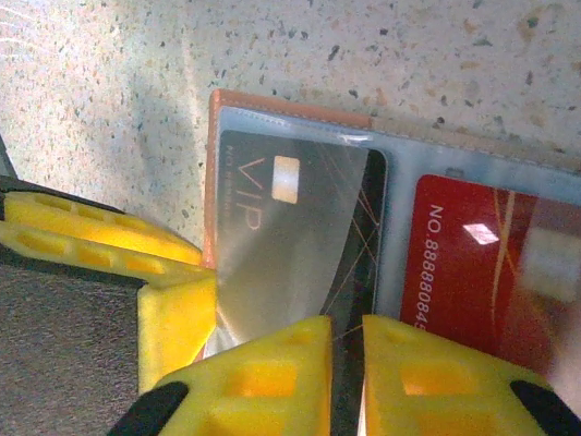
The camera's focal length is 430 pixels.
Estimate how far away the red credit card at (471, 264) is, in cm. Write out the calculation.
True size ≈ 2.0 cm
Edge pixels: (409, 249), (515, 276)
Apparent size = √((515 − 409)² + (276 − 249)²) = 109 px
Depth = focal length × true size ÷ apparent size = 430 × 2.0 ÷ 109 = 7.9 cm
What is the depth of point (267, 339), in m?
0.08
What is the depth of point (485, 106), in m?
0.08
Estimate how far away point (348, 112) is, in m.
0.11
